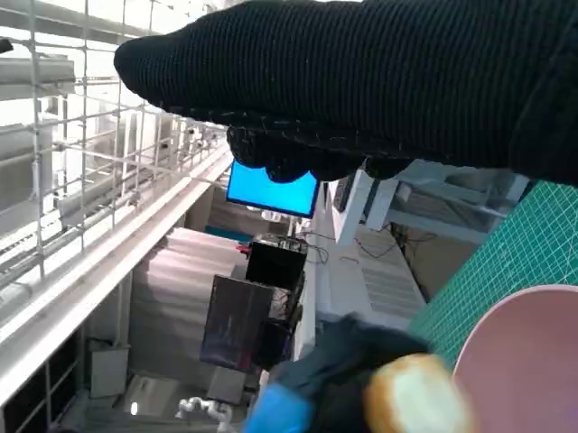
What distance is there between point <323, 83> and the bowl @ <533, 352>, in cm?
27.7
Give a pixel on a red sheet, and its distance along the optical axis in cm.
no red sheet visible
how far is it the glove @ <360, 80> to point <468, 371>
Give it in cm.
28.2
